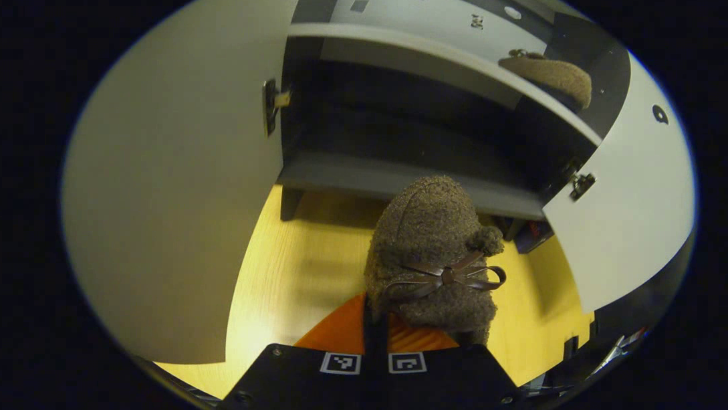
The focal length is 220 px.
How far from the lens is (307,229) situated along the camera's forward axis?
336mm

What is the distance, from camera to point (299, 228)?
33.6 centimetres

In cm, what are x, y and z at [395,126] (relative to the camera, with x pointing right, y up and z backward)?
(6.0, 17.6, -39.3)

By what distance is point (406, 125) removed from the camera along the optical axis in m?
0.410

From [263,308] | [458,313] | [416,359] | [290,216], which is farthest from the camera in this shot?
[290,216]

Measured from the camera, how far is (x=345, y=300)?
268 mm

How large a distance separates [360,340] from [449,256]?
73mm

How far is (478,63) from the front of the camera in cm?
15.9

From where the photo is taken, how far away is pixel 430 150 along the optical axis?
0.355 metres

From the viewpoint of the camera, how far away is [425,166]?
1.029 feet

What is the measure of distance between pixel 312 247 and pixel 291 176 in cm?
13.2

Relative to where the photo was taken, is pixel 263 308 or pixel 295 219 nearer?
pixel 263 308

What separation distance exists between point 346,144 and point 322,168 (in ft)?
0.251

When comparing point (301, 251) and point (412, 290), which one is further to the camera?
point (301, 251)

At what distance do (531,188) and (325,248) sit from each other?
418 mm

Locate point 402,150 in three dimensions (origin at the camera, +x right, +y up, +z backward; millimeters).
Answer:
(63, 102, -335)

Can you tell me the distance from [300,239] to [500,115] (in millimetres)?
578

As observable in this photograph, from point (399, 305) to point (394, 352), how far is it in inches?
1.34

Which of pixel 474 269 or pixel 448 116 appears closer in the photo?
pixel 474 269

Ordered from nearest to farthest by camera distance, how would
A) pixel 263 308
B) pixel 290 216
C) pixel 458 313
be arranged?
pixel 458 313 < pixel 263 308 < pixel 290 216

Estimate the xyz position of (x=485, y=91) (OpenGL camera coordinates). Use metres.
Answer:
(0.288, 0.314, -0.387)

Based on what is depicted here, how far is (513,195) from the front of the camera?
31.0 cm

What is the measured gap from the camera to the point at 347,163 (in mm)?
286
